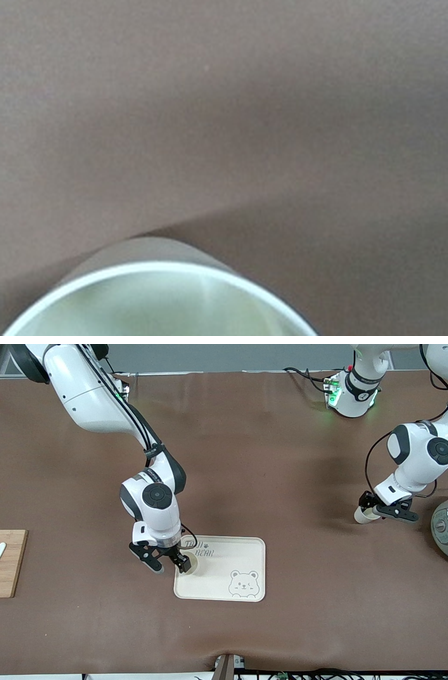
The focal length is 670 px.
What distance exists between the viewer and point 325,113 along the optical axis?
0.214 m

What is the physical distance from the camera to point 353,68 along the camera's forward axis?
21.4 cm

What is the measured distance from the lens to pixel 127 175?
0.680ft

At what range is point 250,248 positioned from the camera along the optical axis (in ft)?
0.703

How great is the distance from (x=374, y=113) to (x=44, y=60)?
10.4 centimetres

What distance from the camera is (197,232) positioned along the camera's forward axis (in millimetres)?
212

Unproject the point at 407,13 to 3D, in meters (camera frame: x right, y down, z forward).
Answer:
(0.057, -0.048, 0.215)

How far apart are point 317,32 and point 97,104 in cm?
7.2

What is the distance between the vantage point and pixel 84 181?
20.6 cm

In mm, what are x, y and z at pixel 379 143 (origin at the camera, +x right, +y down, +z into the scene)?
(48, -8, 217)

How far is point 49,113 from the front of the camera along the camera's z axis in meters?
0.202

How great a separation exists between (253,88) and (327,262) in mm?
59

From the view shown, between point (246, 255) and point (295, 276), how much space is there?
0.055ft

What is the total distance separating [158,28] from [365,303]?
10.8cm

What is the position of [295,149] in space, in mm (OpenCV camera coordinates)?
(22, -6, 214)

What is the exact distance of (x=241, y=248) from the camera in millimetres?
214

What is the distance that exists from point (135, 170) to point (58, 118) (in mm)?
29

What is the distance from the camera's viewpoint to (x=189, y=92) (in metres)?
0.208
